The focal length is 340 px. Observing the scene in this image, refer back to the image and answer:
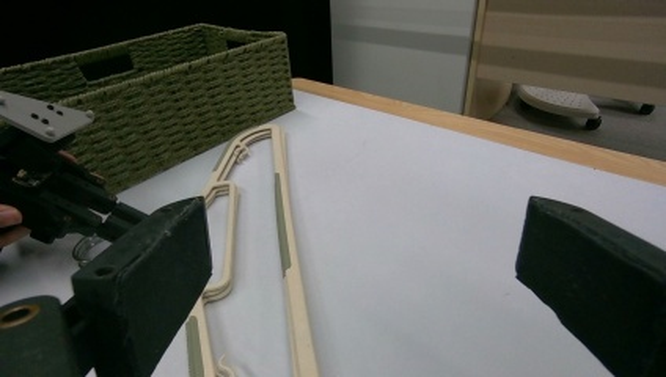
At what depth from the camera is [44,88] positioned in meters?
0.523

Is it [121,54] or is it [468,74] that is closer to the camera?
[121,54]

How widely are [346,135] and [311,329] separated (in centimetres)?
29.8

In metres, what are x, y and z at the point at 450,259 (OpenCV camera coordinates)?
(0.099, 0.061, 0.288)

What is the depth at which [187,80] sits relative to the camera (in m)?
0.430

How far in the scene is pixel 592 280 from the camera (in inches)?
2.85

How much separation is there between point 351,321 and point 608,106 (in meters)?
2.137

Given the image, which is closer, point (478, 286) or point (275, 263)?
point (478, 286)

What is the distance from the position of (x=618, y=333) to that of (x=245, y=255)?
283 millimetres

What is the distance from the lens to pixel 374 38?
1599 millimetres

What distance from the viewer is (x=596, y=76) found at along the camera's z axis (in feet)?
3.809

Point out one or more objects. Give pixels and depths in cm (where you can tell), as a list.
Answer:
- hanger (280, 228)
- basket (171, 95): 42.3 cm

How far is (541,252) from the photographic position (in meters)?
0.087

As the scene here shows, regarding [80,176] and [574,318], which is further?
[80,176]

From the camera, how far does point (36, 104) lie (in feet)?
0.917

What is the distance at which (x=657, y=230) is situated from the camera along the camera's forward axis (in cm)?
29.2

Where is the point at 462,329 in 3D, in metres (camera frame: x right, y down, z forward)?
(0.091, 0.098, 0.237)

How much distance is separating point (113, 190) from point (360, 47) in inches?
58.73
